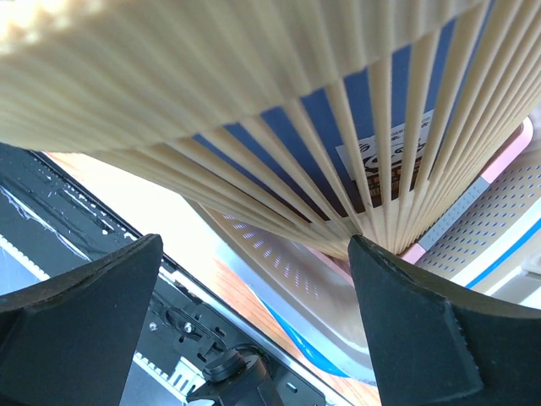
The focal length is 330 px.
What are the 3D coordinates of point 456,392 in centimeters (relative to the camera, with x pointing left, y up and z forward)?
(-4.1, -4.2, 7.1)

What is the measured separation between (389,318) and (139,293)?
9.1 centimetres

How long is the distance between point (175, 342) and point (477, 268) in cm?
36.0

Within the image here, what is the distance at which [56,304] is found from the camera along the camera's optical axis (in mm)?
77

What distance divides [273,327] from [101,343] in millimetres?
347

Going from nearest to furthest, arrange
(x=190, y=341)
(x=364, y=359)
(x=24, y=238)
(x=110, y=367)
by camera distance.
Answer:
(x=110, y=367) < (x=364, y=359) < (x=190, y=341) < (x=24, y=238)

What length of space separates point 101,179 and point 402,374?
0.47m

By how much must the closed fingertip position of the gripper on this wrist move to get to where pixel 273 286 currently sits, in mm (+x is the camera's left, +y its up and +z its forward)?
(-10, -33, 53)

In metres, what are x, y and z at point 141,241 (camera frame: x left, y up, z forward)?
(0.052, -0.017, 0.135)

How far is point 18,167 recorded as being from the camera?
0.49 meters

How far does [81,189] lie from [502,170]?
507mm

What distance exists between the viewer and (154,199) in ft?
1.50

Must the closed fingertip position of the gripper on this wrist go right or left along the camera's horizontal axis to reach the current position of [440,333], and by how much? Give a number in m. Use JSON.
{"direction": "right", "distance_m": 0.045}

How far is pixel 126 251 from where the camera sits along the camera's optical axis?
0.12 metres

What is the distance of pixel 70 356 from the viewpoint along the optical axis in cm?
8.3

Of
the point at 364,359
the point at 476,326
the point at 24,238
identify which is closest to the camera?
the point at 476,326

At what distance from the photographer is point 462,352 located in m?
0.07

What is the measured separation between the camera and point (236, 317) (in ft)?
1.40

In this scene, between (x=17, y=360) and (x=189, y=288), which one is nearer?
(x=17, y=360)

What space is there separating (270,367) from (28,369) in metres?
0.38

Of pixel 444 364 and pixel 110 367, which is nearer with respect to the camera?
pixel 444 364

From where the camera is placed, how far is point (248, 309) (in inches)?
16.76

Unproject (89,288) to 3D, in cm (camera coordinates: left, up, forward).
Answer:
(5.0, -2.4, 9.1)

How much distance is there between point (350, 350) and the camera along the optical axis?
0.19 m

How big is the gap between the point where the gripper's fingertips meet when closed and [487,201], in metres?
0.24

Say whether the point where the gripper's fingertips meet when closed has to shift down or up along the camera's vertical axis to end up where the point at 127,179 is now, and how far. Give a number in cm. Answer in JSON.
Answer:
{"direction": "up", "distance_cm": 4.9}

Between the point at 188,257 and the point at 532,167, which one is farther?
the point at 188,257
